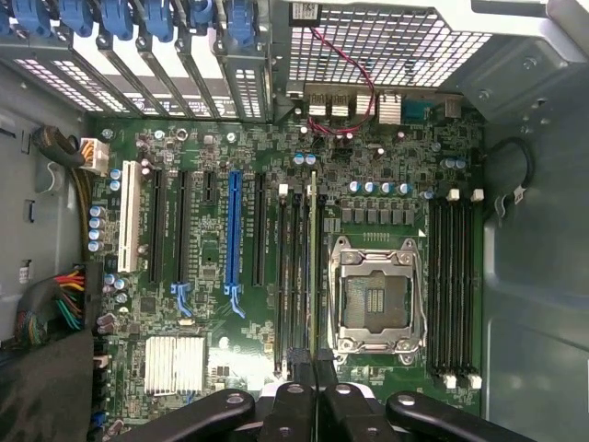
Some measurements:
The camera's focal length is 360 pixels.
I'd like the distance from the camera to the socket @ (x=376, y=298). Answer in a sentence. The picture puts the socket @ (x=376, y=298) at a depth of 29.4 cm.
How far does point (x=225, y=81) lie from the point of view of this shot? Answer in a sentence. The distance between the camera and point (x=225, y=81) comes out to 22.1 cm.
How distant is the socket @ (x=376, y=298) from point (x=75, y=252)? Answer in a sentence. The Euclidean distance from point (x=75, y=252) to the socket @ (x=376, y=298) measures 24.0 cm.
